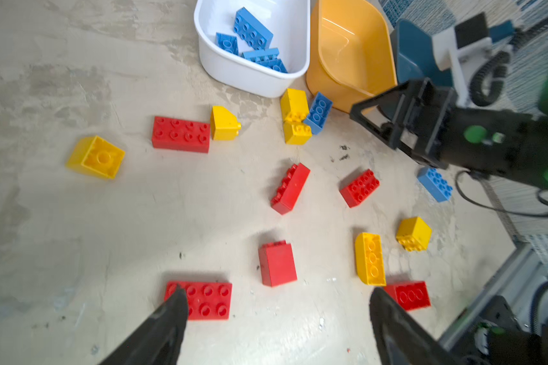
Must the gripper travel right to line up horizontally with the red lego @ (184, 135), which stays where it is? (Y/N)
=> N
Relative to the photo, should the red lego @ (184, 135) be pushed down or up so it arrives at the glossy red brick @ (208, 294)?
=> down
is the glossy red brick @ (208, 294) left or right of the flanked blue brick @ (315, 120) in this picture?
=> left
relative to the glossy red brick @ (208, 294), is the flanked blue brick @ (315, 120) down or up in the photo
=> up
Does sliding the flanked blue brick @ (315, 120) across to the glossy red brick @ (208, 294) bring it closer to the camera or take it farther from the camera?
=> closer
